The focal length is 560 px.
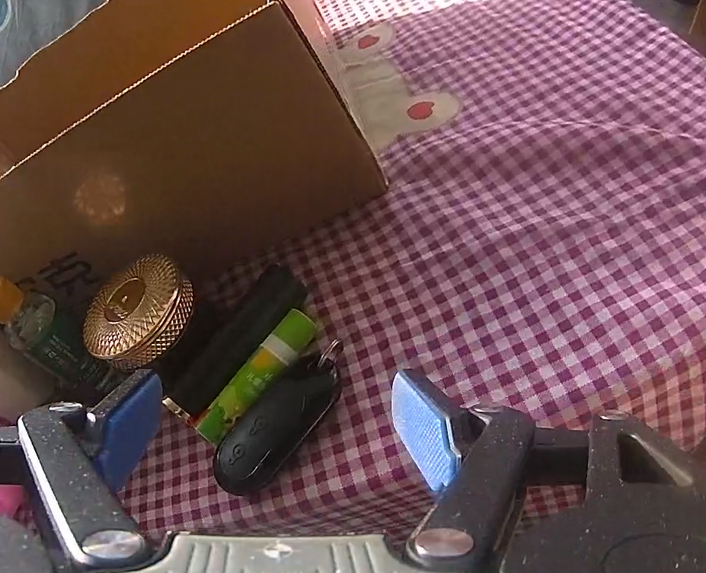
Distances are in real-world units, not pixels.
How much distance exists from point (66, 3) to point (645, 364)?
1.682 metres

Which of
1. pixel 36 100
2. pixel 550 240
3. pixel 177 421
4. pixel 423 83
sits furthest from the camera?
pixel 36 100

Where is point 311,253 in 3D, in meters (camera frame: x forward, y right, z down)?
(0.258, -0.019, -0.015)

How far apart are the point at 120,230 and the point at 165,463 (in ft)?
0.353

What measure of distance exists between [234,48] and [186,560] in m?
0.182

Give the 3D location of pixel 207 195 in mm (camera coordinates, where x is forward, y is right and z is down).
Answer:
(241, -63, -39)

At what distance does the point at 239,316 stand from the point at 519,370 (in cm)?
11.0

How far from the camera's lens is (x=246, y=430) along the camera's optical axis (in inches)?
7.90

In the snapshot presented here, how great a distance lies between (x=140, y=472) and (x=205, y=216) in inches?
4.66

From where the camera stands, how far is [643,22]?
0.822ft

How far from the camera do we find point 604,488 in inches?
2.68

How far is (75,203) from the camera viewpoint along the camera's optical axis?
0.753 ft

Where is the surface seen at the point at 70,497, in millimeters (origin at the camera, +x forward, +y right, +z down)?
(63, -35, 28)

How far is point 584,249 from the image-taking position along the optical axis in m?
0.198

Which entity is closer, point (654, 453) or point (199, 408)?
point (654, 453)

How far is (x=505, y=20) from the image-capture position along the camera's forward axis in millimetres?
305

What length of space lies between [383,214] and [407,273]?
0.037 m

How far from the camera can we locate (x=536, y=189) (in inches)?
8.90

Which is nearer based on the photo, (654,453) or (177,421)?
(654,453)

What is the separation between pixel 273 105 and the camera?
21.4cm

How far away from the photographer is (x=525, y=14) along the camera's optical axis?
0.982 ft

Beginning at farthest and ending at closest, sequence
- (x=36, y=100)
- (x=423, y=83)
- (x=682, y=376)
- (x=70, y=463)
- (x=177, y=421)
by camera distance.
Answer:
1. (x=36, y=100)
2. (x=423, y=83)
3. (x=177, y=421)
4. (x=682, y=376)
5. (x=70, y=463)

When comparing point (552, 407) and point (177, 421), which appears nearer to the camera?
point (552, 407)
